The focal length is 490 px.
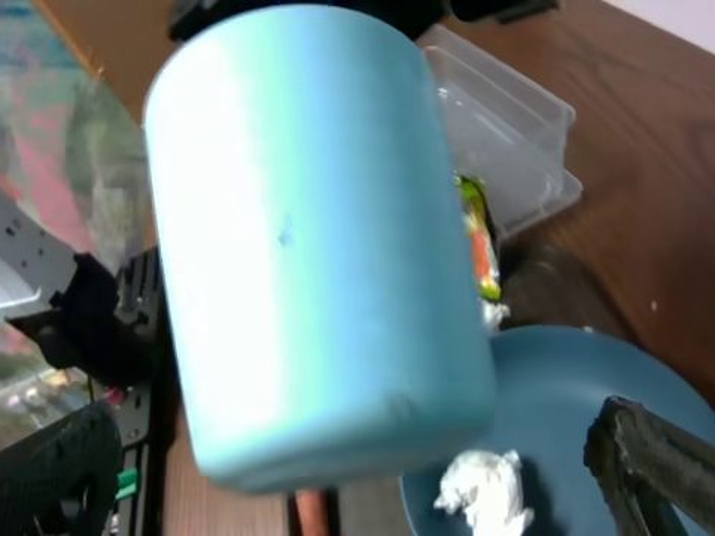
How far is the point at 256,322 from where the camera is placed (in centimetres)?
8.5

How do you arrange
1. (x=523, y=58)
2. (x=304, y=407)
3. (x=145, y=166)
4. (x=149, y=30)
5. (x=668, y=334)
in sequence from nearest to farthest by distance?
(x=304, y=407) → (x=668, y=334) → (x=523, y=58) → (x=149, y=30) → (x=145, y=166)

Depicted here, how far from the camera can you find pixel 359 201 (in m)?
0.090

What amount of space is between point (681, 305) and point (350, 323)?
416 millimetres

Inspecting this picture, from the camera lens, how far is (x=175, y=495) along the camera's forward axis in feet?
1.424

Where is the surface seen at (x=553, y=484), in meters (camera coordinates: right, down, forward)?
(0.139, 0.153, 0.344)

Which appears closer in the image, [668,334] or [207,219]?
[207,219]

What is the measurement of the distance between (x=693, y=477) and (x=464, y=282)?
0.048 meters

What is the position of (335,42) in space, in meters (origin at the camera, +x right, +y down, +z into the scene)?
(-0.004, -0.046, 0.099)

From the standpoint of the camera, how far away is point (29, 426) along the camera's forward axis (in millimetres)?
1512

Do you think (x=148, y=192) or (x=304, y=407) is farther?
(x=148, y=192)

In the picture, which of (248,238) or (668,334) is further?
(668,334)

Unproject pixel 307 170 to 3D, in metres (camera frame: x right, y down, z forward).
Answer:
(-0.009, -0.018, 0.090)

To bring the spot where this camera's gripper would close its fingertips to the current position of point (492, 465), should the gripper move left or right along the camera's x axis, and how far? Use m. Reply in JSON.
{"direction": "right", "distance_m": 0.096}

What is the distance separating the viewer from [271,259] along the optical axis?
86mm

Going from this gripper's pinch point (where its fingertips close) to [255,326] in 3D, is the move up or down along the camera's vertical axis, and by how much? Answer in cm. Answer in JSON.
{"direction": "up", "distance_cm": 2.4}

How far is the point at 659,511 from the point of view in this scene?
76mm

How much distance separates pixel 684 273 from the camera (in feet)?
1.374

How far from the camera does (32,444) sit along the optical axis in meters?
0.074

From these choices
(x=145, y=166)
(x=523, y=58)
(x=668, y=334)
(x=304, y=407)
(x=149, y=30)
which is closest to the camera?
(x=304, y=407)

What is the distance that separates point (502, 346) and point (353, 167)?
0.318 m

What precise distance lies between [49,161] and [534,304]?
3.095 ft

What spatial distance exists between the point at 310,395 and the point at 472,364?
0.032 m

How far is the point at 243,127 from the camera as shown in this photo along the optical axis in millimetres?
93

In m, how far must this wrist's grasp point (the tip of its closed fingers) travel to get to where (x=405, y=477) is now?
0.273

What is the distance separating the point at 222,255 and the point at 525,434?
346mm

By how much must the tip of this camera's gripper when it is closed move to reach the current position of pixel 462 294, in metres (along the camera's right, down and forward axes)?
(0.023, -0.029, 0.002)
